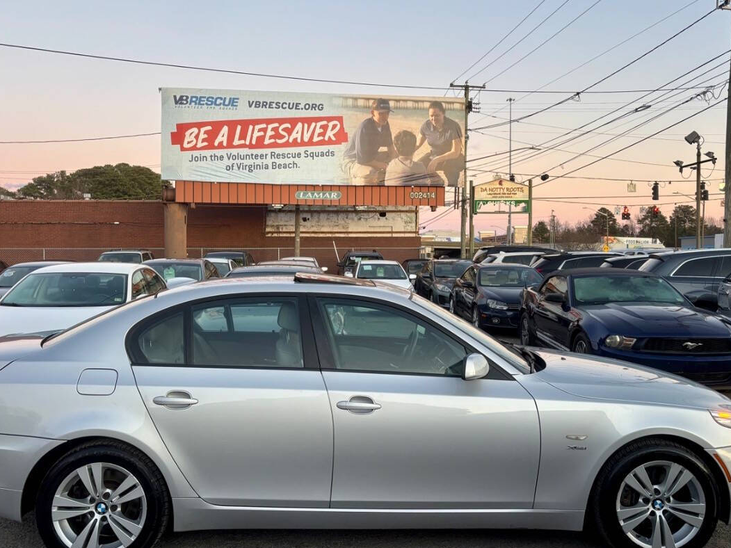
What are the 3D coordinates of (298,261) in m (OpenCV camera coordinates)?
(-1.79, -0.35, 18.05)

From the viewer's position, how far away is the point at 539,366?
4.24 metres

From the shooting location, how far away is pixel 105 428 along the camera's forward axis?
3635 millimetres

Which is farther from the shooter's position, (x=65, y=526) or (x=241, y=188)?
(x=241, y=188)

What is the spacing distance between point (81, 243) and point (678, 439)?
38834 mm

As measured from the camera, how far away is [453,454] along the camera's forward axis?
376 centimetres

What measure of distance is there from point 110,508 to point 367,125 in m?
34.5

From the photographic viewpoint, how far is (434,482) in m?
3.77

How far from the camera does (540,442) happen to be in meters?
3.79

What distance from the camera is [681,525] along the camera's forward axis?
3.95m

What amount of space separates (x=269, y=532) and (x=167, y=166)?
108ft

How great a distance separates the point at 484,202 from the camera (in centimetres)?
4355

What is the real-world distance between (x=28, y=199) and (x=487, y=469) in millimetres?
39949

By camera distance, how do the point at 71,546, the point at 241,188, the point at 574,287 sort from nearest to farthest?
the point at 71,546
the point at 574,287
the point at 241,188

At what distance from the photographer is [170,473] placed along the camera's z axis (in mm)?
3700

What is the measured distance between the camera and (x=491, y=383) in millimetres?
3869

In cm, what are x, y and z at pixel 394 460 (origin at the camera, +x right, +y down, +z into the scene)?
(16, 100, 373)

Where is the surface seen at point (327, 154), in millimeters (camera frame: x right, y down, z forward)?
(-2028, -6471, 36678)

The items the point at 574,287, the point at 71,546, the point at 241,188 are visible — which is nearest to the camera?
the point at 71,546

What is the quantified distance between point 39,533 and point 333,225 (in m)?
37.9

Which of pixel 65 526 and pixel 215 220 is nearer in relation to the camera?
pixel 65 526

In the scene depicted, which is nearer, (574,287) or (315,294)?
(315,294)

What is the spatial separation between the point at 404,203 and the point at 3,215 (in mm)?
22371
